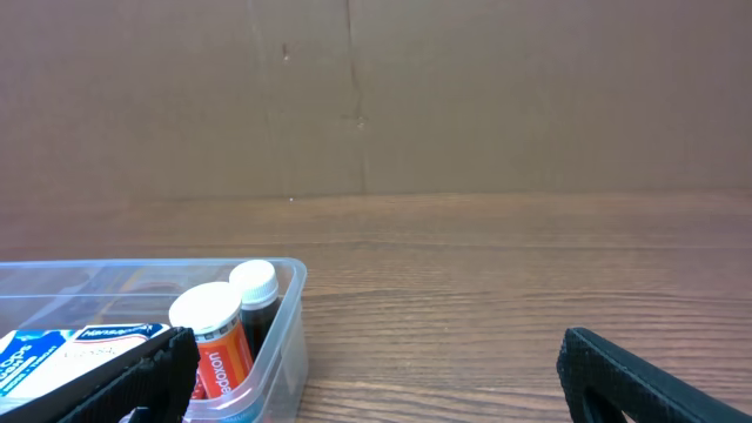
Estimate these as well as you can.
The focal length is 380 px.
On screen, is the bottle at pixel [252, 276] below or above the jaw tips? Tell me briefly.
In the photo, the bottle at pixel [252, 276] is above the jaw tips.
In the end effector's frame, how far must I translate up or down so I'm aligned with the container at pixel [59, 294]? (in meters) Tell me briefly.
Move 0.135 m down.
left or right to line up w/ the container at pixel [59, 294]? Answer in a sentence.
The container at pixel [59, 294] is positioned to the gripper's left.
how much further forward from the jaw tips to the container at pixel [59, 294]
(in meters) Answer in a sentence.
In the pointing direction, the distance still to close between the jaws and the container at pixel [59, 294] is 0.199 m.
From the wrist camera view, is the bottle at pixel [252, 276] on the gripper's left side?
yes
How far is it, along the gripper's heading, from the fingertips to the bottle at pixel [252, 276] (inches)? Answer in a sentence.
Measured along the approach axis, the fingertips are short of the bottle at pixel [252, 276] by 5.5 in.
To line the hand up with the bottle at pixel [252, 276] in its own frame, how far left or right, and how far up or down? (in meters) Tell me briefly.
Move the gripper 0.081 m left and 0.074 m down.
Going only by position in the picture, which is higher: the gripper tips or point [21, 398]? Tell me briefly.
The gripper tips are higher in the picture.
